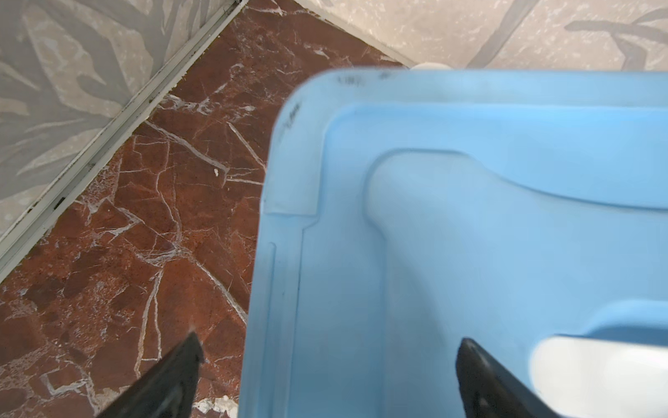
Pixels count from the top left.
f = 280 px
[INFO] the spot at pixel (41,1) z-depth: 22.2cm
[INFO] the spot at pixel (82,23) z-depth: 26.1cm
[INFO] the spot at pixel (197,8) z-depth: 39.8cm
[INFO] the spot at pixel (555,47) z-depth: 38.2cm
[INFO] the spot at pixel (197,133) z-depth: 31.8cm
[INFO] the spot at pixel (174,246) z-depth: 27.8cm
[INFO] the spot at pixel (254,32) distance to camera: 38.3cm
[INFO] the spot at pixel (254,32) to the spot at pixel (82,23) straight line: 19.2cm
